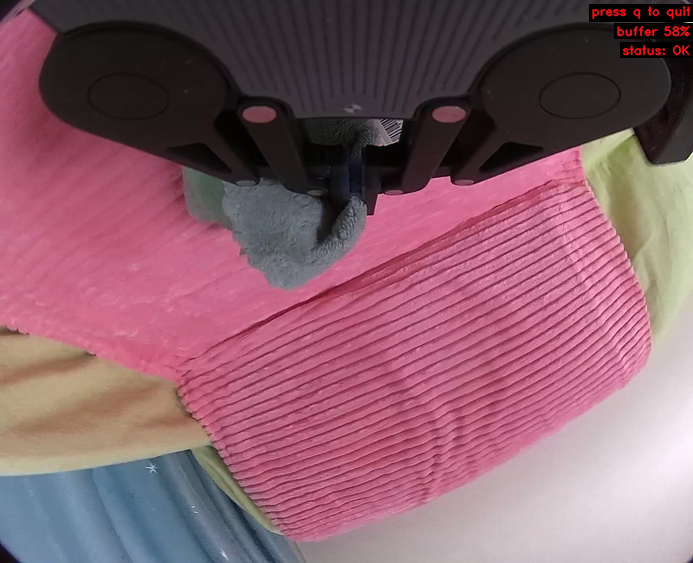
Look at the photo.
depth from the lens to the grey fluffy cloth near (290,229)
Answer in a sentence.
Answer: Judging by eye, the grey fluffy cloth near (290,229) is 0.119 meters from the camera.
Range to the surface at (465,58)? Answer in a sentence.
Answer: From the viewpoint of this photo, the surface at (465,58) is 0.043 meters away.
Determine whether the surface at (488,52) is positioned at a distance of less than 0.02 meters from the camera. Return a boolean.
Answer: False
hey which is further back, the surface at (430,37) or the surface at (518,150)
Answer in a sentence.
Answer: When the surface at (430,37) and the surface at (518,150) are compared by camera distance, the farther is the surface at (518,150).
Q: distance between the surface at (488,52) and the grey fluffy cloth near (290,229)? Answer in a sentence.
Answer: The estimated distance from the grey fluffy cloth near (290,229) to the surface at (488,52) is 0.093 meters.
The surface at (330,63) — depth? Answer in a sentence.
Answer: Measured from the camera, the surface at (330,63) is 0.046 meters away.
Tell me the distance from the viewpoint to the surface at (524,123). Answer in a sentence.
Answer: Along the camera's viewing axis, the surface at (524,123) is 0.056 meters out.
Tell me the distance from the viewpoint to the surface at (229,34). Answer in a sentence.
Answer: The distance between the lens and the surface at (229,34) is 0.037 meters.
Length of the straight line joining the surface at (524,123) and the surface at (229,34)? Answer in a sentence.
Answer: Measured in 3D, the distance from the surface at (524,123) to the surface at (229,34) is 0.060 meters.
